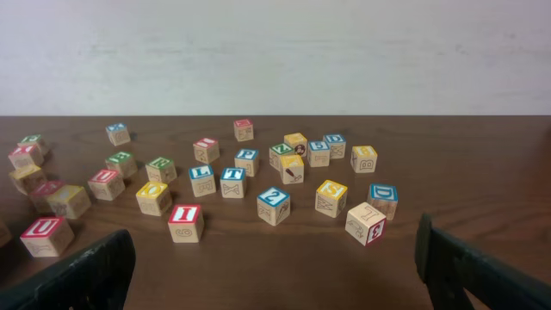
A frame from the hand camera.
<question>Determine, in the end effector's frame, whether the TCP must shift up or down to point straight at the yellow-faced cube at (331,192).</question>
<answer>down</answer>
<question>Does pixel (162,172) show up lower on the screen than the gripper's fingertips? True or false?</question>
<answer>false</answer>
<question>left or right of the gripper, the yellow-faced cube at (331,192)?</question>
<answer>right</answer>
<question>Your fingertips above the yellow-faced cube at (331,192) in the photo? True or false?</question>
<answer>false</answer>
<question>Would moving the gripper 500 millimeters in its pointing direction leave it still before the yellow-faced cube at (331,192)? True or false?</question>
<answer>false</answer>
